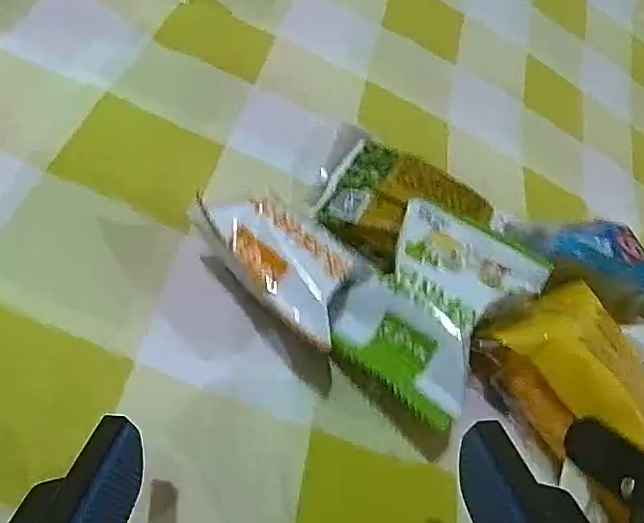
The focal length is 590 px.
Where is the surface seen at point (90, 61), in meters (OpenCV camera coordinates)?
(-0.101, -0.088, 0.236)

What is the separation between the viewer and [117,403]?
0.504 ft

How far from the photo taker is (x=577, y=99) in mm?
413

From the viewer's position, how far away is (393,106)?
12.91 inches

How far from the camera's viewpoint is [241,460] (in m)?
0.16

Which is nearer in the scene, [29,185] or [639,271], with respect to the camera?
[29,185]

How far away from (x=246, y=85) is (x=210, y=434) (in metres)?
0.18

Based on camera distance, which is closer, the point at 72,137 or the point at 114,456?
the point at 114,456

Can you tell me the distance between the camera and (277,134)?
0.874 feet

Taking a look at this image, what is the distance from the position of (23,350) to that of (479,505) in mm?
123

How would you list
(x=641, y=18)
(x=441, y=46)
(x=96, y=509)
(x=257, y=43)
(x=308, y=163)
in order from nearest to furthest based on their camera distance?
1. (x=96, y=509)
2. (x=308, y=163)
3. (x=257, y=43)
4. (x=441, y=46)
5. (x=641, y=18)

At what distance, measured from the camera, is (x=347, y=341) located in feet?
0.60

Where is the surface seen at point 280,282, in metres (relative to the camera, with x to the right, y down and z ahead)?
(-0.012, 0.006, 0.175)

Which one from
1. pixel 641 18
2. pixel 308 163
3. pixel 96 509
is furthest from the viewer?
pixel 641 18

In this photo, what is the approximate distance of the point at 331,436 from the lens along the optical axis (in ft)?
0.59

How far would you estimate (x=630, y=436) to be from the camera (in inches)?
7.46

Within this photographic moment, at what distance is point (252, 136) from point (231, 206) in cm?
8.2

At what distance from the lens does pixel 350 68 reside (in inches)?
13.00

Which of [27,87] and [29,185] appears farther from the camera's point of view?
[27,87]

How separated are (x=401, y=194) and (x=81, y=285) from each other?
12.5 centimetres

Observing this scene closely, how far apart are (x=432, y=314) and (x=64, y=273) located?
4.56 inches

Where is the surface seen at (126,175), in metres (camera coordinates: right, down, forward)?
(-0.071, -0.032, 0.208)

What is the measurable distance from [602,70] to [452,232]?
33.6cm
